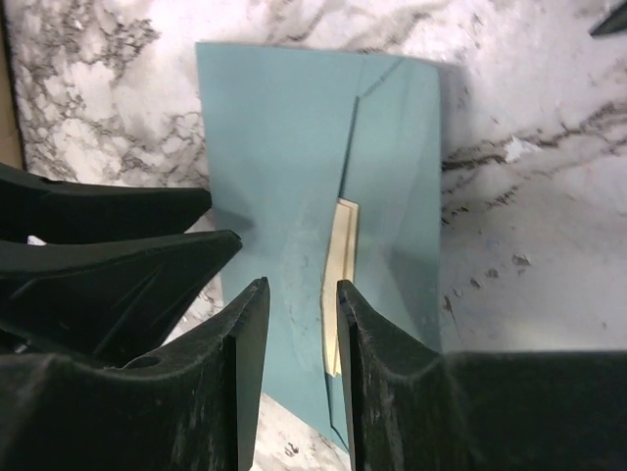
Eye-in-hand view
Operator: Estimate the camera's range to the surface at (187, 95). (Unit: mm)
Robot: 208mm from the camera.
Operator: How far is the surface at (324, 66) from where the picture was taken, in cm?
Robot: About 14.8cm from the camera.
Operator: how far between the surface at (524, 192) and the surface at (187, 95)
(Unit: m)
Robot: ~0.174m
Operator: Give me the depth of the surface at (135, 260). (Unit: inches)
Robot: That's 6.5in.
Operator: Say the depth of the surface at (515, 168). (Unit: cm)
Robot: Depth: 12.0cm.
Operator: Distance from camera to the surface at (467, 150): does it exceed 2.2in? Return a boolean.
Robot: True
